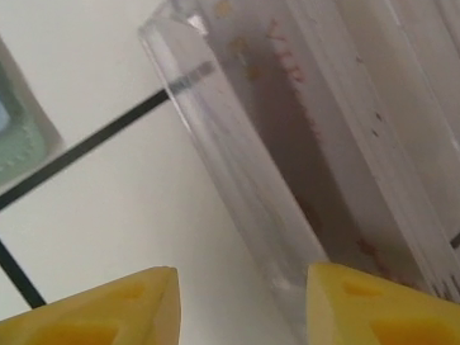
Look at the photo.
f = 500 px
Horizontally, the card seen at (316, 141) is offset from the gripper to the right.
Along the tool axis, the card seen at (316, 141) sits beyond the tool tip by 3 centimeters.
